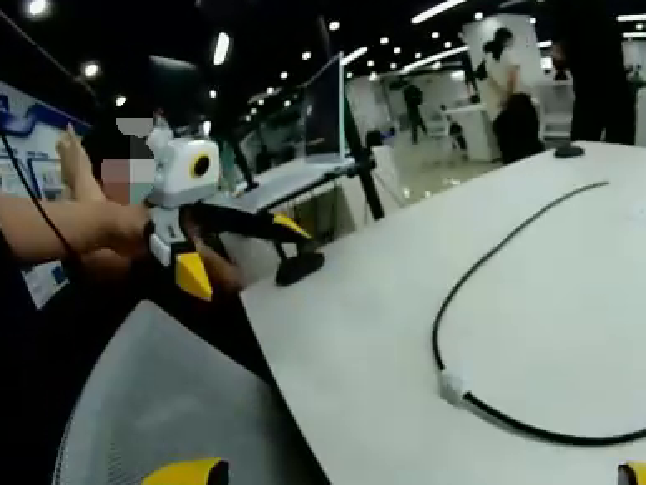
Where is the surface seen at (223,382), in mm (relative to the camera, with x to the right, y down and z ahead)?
(-114, 145, 350)

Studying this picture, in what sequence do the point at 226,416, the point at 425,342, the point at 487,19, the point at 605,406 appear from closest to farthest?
1. the point at 605,406
2. the point at 226,416
3. the point at 425,342
4. the point at 487,19

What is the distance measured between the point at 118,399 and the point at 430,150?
5389 millimetres

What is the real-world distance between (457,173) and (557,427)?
405.6 cm

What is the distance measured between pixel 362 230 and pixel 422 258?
252 millimetres

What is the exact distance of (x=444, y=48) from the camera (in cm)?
509.6

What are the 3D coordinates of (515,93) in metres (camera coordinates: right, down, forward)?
(1.793, -1.578, 2.914)

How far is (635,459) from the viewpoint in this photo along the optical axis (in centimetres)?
12.6

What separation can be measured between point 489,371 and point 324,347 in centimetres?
19.9

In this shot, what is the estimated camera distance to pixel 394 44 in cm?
522.9

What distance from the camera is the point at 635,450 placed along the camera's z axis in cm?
13.1

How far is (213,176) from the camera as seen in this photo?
1.212ft

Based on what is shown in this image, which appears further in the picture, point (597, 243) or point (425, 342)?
point (597, 243)

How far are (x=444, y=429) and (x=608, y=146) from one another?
108.7cm

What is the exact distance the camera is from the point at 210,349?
15.35 inches

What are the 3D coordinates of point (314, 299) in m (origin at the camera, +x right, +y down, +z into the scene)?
(-0.013, 0.087, 0.535)

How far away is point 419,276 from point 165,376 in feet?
1.156

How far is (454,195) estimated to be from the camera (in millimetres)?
779

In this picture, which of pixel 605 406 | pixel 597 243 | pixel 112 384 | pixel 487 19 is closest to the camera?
pixel 605 406

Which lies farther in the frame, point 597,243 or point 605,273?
point 597,243

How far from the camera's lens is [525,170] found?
79.9 cm

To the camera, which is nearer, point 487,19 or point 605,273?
point 605,273

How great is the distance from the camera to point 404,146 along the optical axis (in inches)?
216.41
